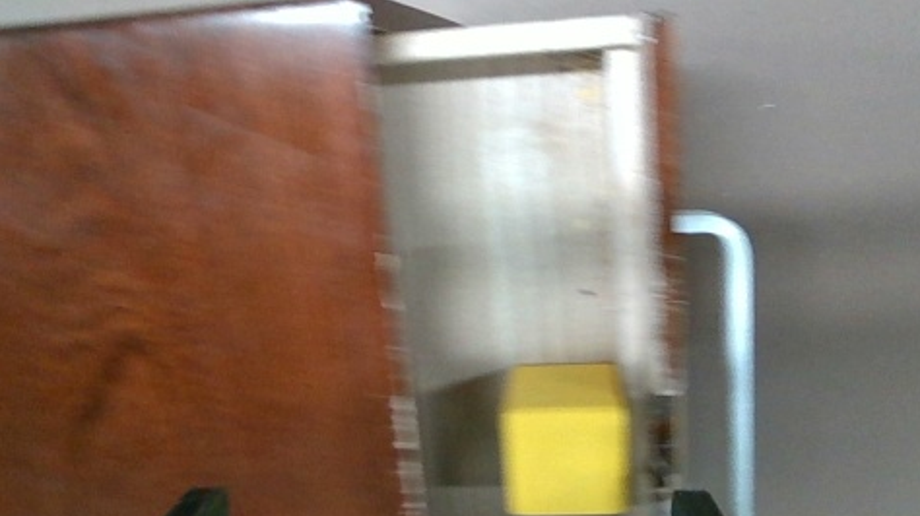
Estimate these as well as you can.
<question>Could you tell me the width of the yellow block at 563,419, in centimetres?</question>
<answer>Close to 5.3 centimetres.</answer>
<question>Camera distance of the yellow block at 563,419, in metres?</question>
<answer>0.308 metres, roughly.</answer>
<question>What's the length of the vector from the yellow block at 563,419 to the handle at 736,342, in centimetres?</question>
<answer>19.8 centimetres</answer>
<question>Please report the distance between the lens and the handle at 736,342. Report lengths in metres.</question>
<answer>0.465 metres or so.</answer>
